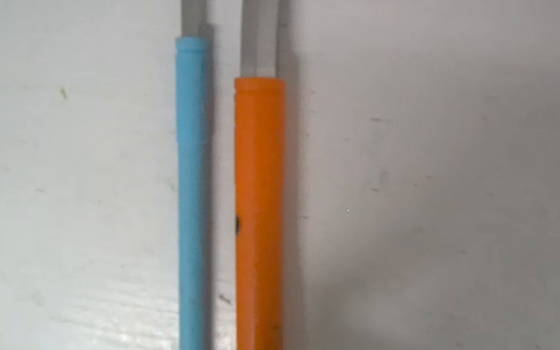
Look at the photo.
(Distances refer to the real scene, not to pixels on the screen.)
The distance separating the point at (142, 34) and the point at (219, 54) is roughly 0.020 meters.
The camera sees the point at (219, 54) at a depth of 0.115 meters.
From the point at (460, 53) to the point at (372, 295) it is 0.057 meters.
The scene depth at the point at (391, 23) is 0.107 meters.
